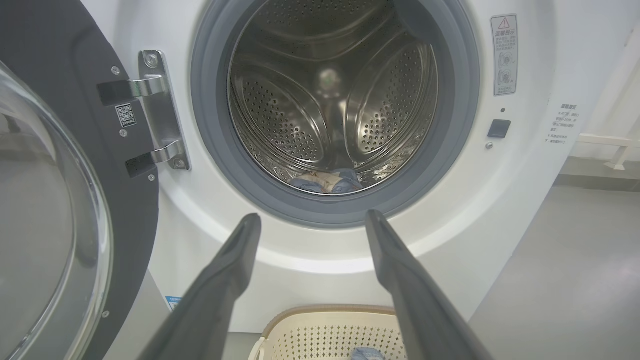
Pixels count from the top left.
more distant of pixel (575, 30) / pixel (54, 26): pixel (575, 30)
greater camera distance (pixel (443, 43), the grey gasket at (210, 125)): grey gasket at (210, 125)
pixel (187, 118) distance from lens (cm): 30.0
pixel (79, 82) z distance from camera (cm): 19.3
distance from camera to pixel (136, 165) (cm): 26.5
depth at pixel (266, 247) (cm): 40.3
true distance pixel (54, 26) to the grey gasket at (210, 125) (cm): 15.3
